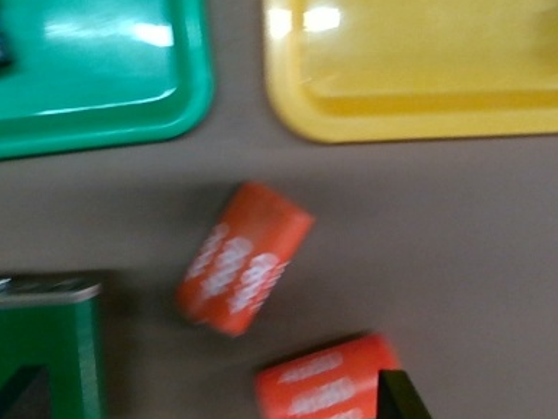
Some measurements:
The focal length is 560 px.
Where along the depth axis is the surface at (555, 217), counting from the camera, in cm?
Approximately 36.6 centimeters.
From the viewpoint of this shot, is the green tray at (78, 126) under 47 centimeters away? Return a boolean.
True
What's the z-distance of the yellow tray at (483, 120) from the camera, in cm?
Approximately 32.4 centimeters.
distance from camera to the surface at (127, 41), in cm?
Approximately 31.4 centimeters.
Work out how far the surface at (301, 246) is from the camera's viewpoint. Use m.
Approximately 0.350 meters.
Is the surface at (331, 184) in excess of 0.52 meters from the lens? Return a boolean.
False
